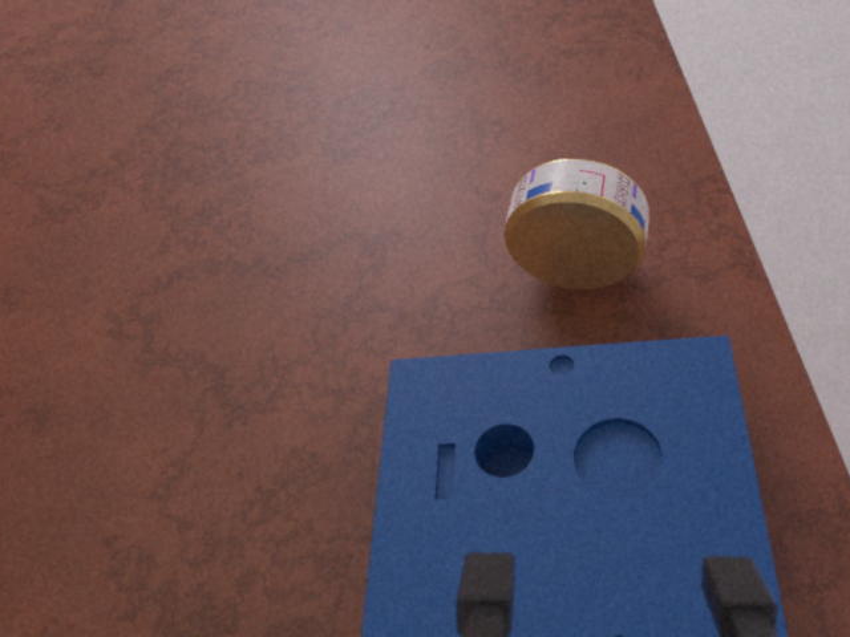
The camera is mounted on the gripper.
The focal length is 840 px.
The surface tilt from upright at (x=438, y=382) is 90°.
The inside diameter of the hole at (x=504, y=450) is 3.0 centimeters.
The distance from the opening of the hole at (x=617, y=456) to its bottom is 0.5 centimeters.
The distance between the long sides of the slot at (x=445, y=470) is 0.9 centimeters.
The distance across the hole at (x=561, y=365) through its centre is 1.3 centimeters.
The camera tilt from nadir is 40°.
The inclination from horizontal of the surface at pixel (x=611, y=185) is 32°.
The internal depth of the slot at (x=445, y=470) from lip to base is 0.4 centimeters.
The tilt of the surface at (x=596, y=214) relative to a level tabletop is 89°.
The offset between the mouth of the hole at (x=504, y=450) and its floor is 2.6 centimeters.
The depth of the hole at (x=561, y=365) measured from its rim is 0.3 centimeters.
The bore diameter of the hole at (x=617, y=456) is 4.2 centimeters.
